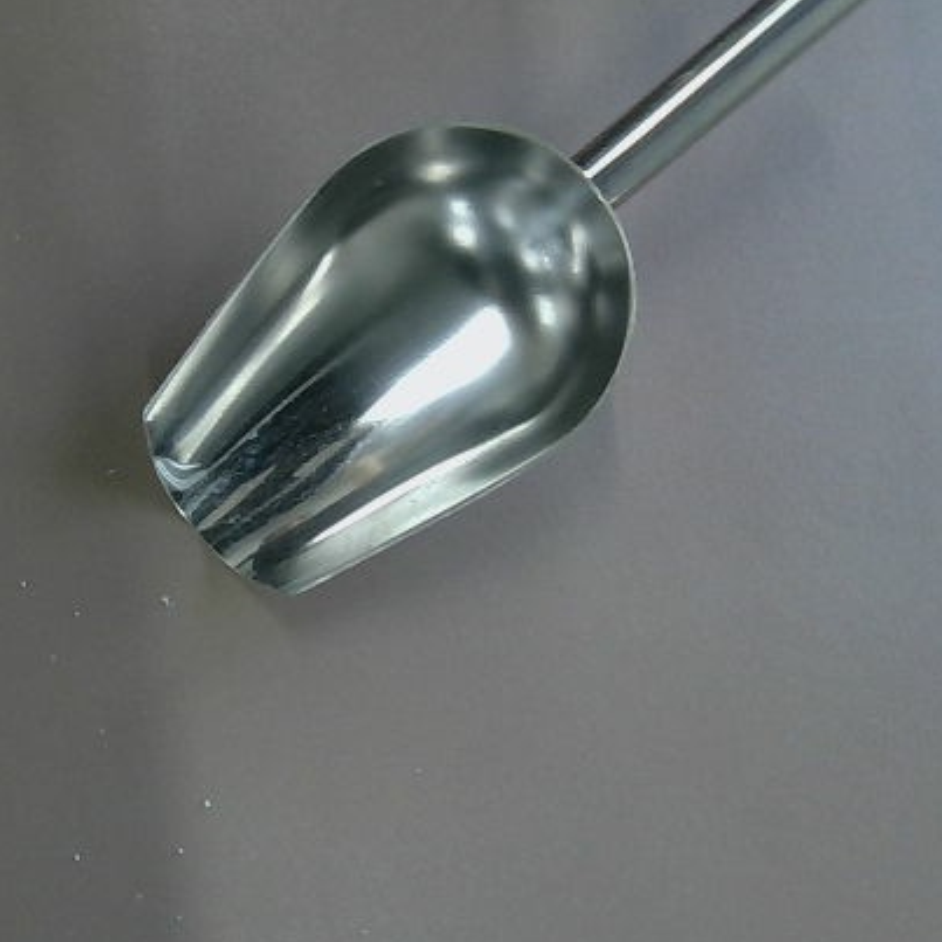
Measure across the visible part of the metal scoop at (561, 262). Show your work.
Real span ≈ 7.6 cm
Endpoints: (441, 126), (627, 336)
Apparent span = √((627 − 441)² + (336 − 126)²) = 281 px
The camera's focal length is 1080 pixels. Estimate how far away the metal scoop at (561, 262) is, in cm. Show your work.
Distance = focal length × real span / apparent span = 1080 × 7.6 / 281 = 29.2 cm
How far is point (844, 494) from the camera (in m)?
0.329
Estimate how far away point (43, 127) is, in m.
0.333
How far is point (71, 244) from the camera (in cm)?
33.2
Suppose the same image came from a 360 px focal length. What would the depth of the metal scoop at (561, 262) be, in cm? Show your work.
Distance = focal length × real span / apparent span = 360 × 7.6 / 281 = 9.7 cm
